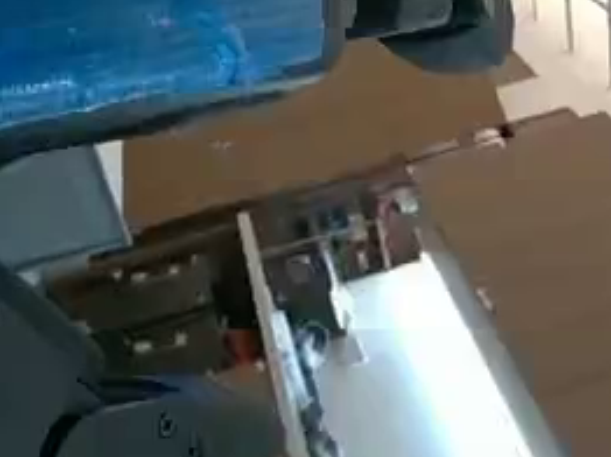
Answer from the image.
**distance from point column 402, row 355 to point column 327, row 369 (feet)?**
0.9 feet

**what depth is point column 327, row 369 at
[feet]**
10.5 feet

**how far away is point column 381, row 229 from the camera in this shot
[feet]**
11.2 feet

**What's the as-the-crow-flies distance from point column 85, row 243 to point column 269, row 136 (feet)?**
7.7 feet

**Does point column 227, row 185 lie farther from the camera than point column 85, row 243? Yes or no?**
yes

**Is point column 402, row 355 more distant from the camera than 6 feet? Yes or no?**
yes

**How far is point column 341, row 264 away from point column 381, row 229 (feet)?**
0.6 feet

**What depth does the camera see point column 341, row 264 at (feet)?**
11.1 feet

